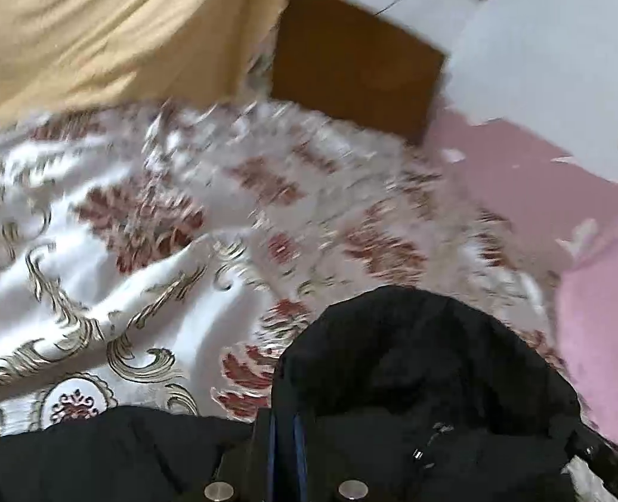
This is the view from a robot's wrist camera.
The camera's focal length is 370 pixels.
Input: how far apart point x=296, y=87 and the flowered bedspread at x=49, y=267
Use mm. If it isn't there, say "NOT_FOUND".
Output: Best guess: 1148 millimeters.
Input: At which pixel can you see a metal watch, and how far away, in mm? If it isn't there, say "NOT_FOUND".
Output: NOT_FOUND
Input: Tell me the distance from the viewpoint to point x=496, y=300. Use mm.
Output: 615 millimeters, roughly.
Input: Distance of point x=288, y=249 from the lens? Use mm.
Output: Estimated at 464 millimeters.
